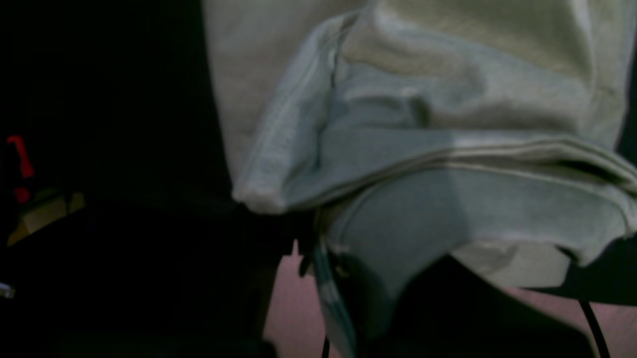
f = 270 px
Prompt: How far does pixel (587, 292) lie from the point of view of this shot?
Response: Depth: 18.1 centimetres.

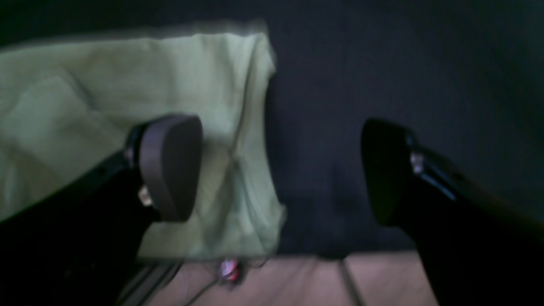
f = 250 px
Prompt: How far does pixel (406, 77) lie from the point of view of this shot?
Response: Depth: 22.4 centimetres.

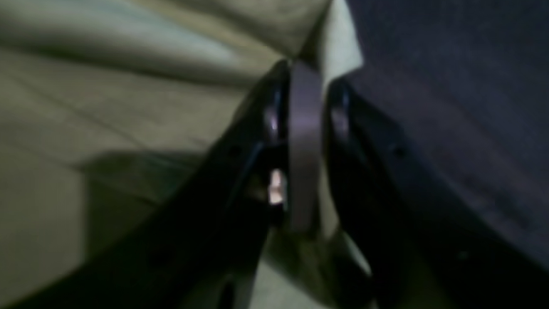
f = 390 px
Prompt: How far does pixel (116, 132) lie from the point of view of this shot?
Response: Depth: 13.7 centimetres.

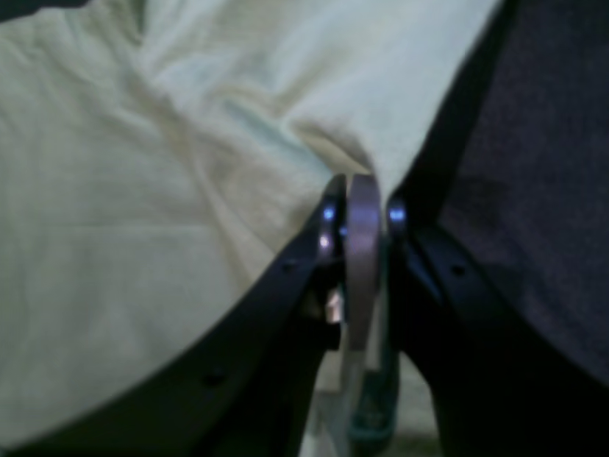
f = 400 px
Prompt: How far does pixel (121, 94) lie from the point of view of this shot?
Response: Depth: 21.8 centimetres.

